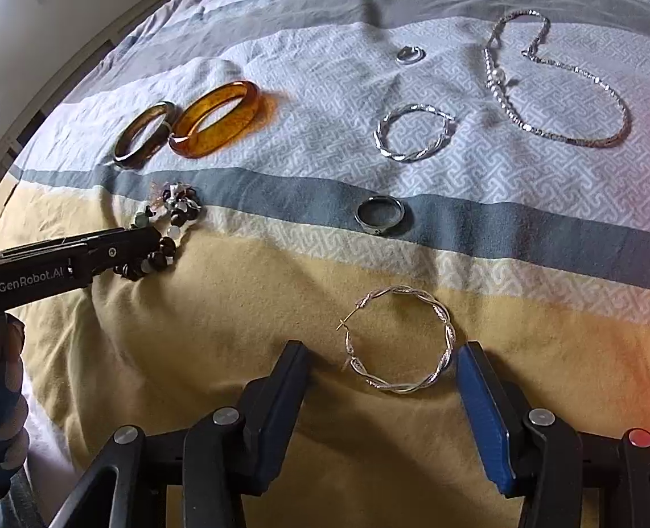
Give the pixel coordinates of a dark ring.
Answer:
(381, 214)

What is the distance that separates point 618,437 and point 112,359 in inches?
8.46

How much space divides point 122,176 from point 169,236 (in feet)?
0.430

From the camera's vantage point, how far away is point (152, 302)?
0.523 ft

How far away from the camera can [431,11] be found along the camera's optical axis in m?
0.225

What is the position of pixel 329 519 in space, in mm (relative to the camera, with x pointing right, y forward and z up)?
(-2, 90, -81)

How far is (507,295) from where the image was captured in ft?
0.343

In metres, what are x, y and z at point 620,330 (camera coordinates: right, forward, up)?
(0.094, 0.083, -0.023)

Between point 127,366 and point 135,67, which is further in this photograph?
point 135,67

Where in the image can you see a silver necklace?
(561, 87)

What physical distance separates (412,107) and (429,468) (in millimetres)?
166

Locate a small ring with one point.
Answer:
(408, 55)

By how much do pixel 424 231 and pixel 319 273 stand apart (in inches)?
1.72

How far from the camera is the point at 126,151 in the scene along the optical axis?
0.279 m

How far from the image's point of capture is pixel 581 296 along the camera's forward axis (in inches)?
3.68

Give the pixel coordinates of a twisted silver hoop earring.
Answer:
(399,337)

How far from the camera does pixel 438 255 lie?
0.123 metres

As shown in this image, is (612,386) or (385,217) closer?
(612,386)

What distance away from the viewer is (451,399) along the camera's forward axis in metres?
0.097

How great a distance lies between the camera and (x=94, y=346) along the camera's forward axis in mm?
163

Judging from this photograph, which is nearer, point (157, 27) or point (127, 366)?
point (127, 366)
